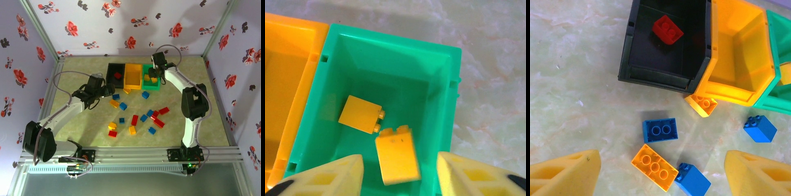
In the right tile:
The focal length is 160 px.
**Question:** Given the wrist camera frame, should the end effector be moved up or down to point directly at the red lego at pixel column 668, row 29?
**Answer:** up

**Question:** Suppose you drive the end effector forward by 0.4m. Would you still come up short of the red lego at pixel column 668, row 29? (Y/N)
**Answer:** N

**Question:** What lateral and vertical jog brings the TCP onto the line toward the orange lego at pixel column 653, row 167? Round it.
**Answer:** left by 0.01m, down by 0.12m

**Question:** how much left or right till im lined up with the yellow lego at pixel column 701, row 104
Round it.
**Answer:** right by 0.06m

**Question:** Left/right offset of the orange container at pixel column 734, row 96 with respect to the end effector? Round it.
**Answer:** right by 0.12m

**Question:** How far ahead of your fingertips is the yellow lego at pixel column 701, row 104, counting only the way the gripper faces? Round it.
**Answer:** 0.16m

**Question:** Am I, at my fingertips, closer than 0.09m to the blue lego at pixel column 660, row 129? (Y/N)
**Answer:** N

